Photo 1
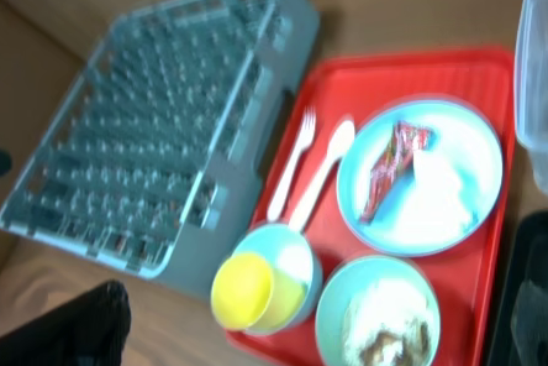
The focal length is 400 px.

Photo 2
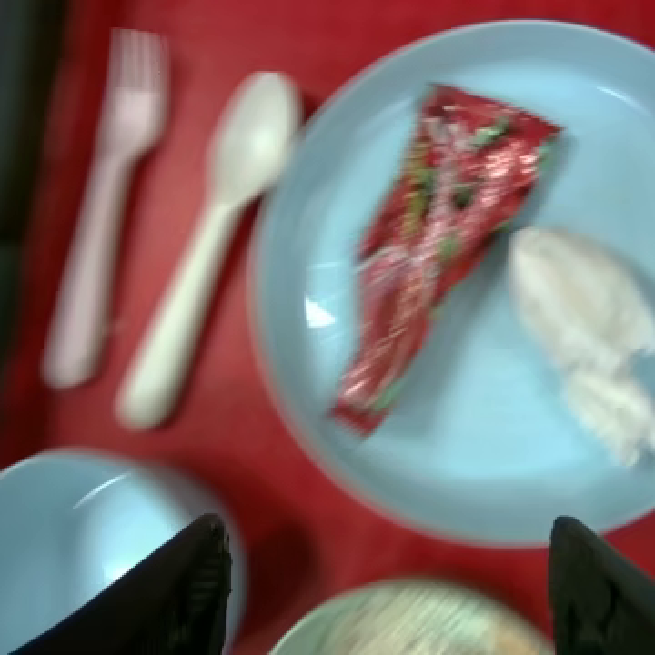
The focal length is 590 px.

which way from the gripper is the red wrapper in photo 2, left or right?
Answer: right
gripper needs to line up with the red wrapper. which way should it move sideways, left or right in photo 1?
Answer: right
